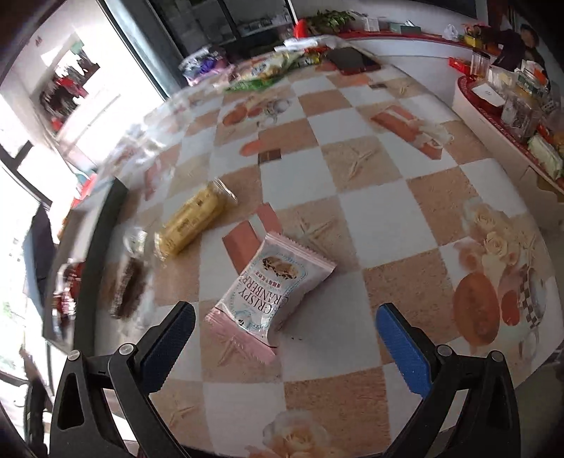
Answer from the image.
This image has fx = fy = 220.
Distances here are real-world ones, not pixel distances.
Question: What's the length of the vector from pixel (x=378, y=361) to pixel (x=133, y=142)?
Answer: About 591 mm

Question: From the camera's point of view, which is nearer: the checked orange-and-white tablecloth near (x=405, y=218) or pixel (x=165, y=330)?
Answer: Pixel (x=165, y=330)

